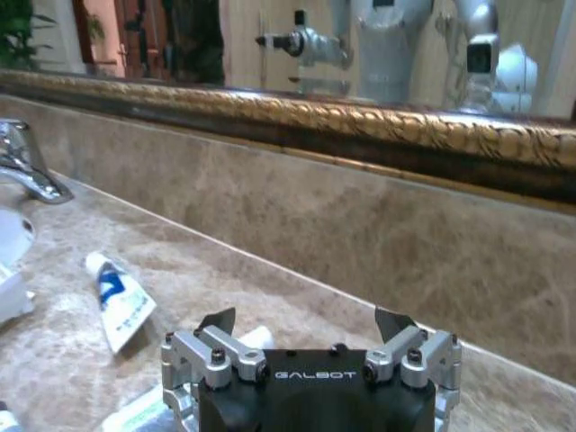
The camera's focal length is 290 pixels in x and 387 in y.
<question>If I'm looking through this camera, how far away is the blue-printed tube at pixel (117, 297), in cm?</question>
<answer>35.0</answer>
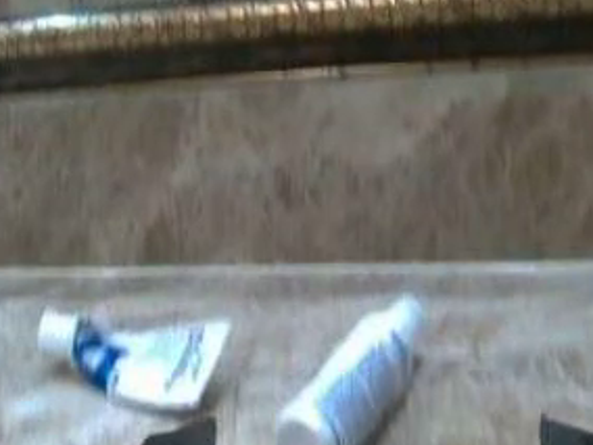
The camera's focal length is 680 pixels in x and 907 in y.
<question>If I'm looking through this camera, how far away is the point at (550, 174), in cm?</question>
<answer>53.8</answer>
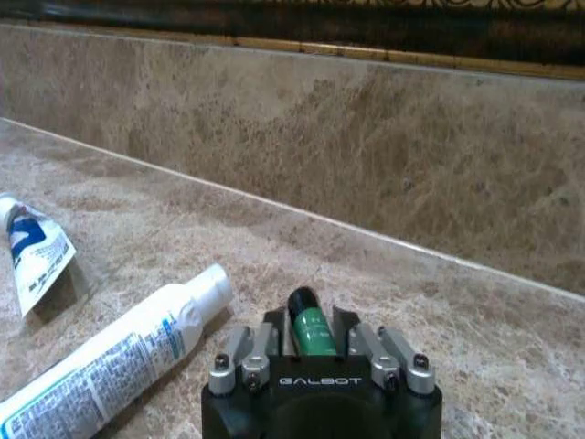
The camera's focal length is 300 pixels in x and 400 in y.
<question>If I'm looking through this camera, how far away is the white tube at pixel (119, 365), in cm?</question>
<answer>17.4</answer>
